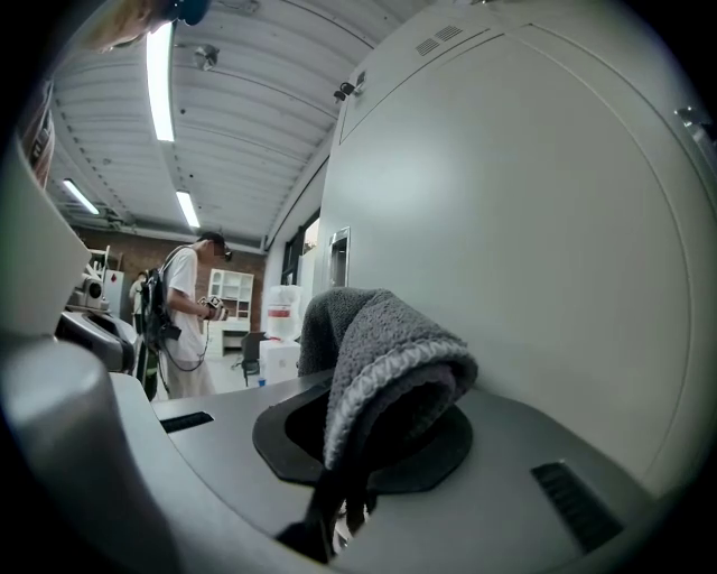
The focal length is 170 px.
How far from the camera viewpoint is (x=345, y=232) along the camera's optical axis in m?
0.167

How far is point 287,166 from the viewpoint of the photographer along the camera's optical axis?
5.997 feet

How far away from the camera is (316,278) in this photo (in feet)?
0.692

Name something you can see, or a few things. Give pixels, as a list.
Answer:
- cloth (381, 338)
- door (538, 225)

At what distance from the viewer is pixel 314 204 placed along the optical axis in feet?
7.641

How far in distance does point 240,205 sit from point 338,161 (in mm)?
3421

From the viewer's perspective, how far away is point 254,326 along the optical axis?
3654mm

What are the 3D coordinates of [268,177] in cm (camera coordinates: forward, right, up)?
(198.0, -136.0, 154.0)

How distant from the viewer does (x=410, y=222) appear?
0.103m

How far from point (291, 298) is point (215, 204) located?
9.192ft

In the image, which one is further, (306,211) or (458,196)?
(306,211)

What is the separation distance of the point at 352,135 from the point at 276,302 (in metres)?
1.335

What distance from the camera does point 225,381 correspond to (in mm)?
1870

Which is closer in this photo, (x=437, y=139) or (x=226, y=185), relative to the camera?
(x=437, y=139)

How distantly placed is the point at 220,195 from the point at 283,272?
1917mm

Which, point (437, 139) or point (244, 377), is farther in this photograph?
point (244, 377)

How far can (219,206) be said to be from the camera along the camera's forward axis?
7.885 feet

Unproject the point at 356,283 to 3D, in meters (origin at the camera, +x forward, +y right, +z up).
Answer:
(0.141, -0.006, 0.003)
